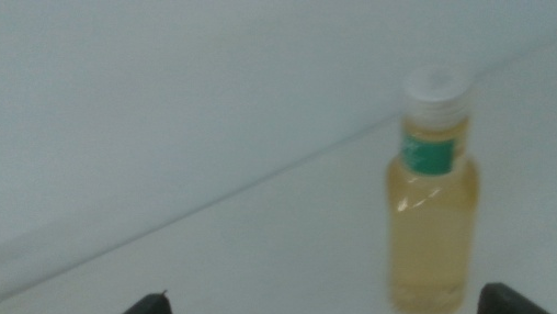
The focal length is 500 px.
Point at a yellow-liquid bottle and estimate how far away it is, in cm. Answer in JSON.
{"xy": [431, 203], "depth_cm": 32.6}
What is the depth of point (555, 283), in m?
0.410
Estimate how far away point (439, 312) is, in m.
0.403
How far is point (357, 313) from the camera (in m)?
0.416
